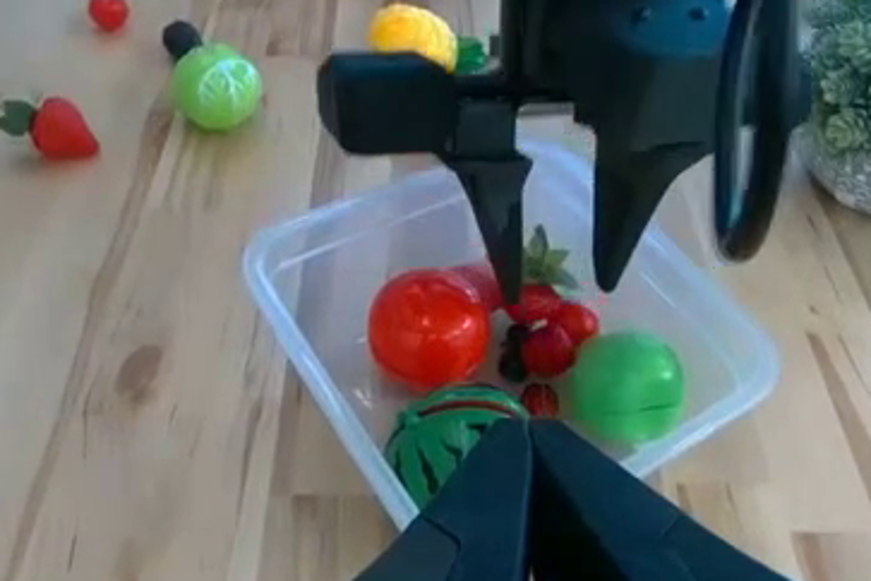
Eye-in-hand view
<question>To end up at the red tomato at x=428, y=325, does the red fruit at x=106, y=3 have to move farther from the camera or closer to it?</question>
<answer>closer</answer>
<question>From this view, does the green ball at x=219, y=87 appear wider than 1 in? (yes/no)</question>
<answer>Yes.</answer>
<question>Which direction in the image, down or up, should the red tomato at x=428, y=325 be moved toward the red fruit at x=106, y=3?</question>
<answer>up</answer>
<question>Find the red tomato at x=428, y=325 in the image. Is the red fruit at x=106, y=3 to the right or left of it?</question>
<answer>left</answer>
<question>If you start at the green ball and move toward the red tomato at x=428, y=325 in the picture, do you go down or up?</question>
<answer>down</answer>
